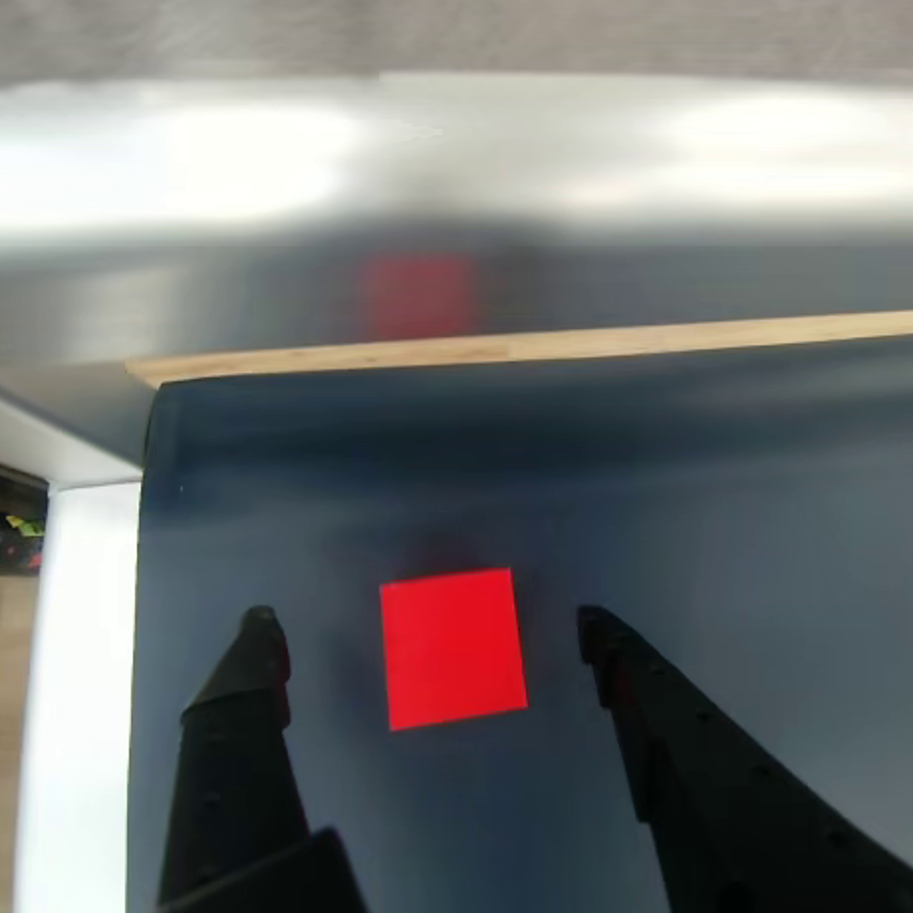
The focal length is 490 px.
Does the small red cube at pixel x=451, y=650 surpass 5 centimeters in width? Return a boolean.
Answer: false
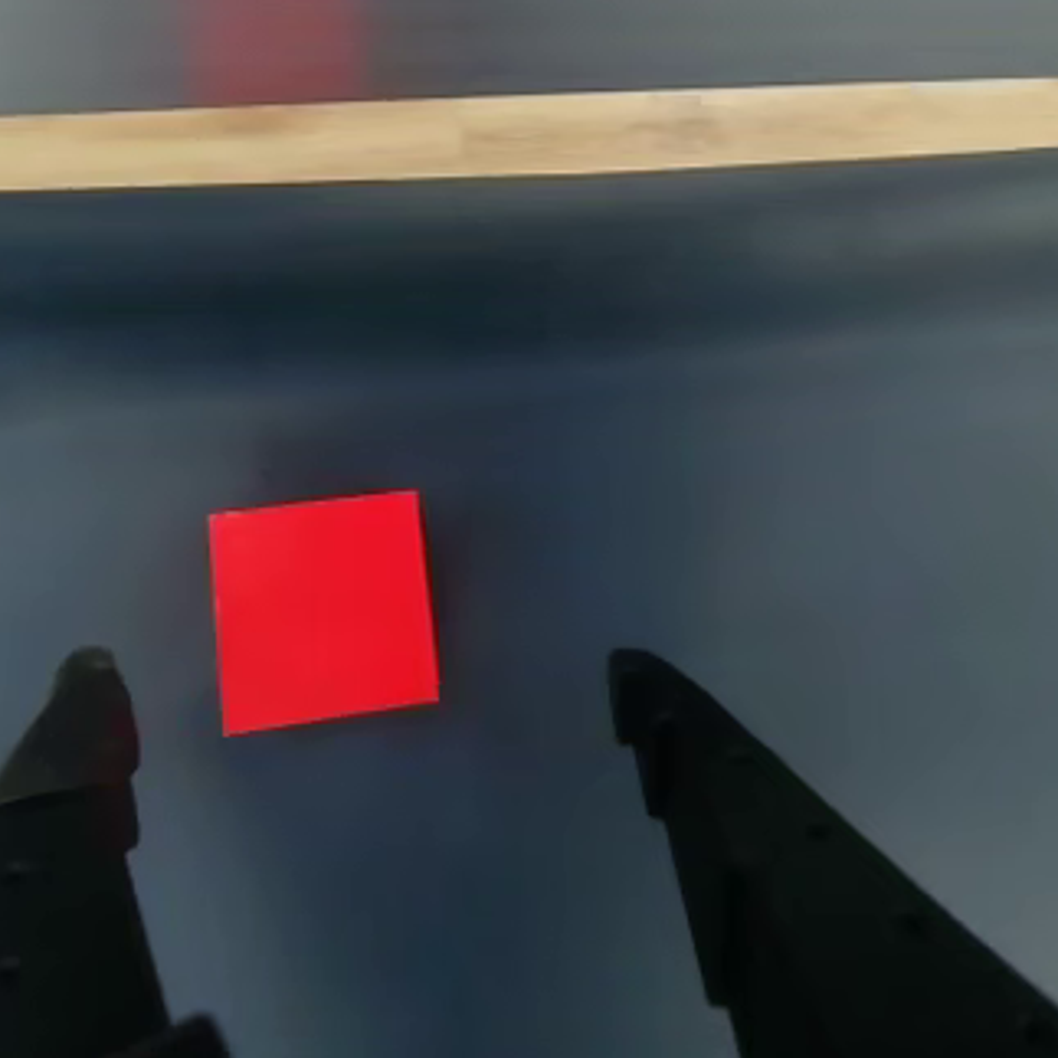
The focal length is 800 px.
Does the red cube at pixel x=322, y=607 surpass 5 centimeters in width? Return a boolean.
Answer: false
